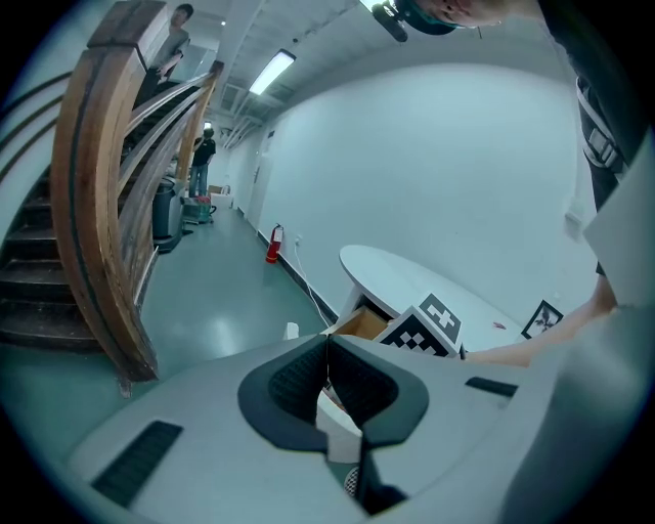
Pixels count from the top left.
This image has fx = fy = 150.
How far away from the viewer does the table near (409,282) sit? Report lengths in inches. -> The depth is 16 in.
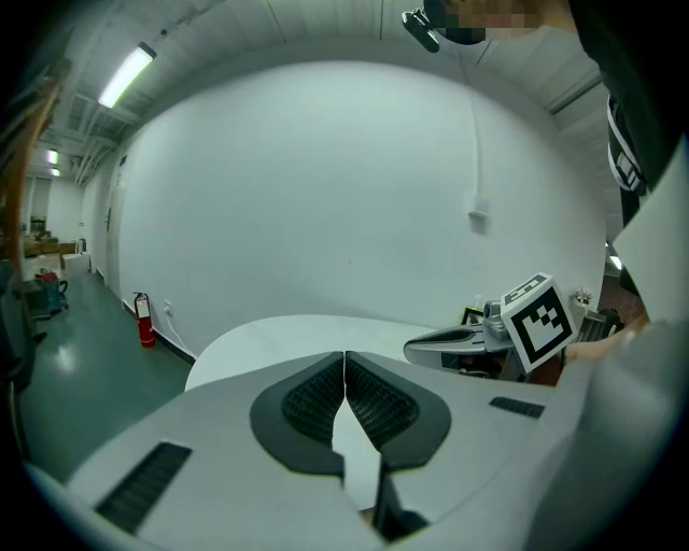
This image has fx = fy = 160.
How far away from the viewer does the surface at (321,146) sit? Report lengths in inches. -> The depth is 25 in.
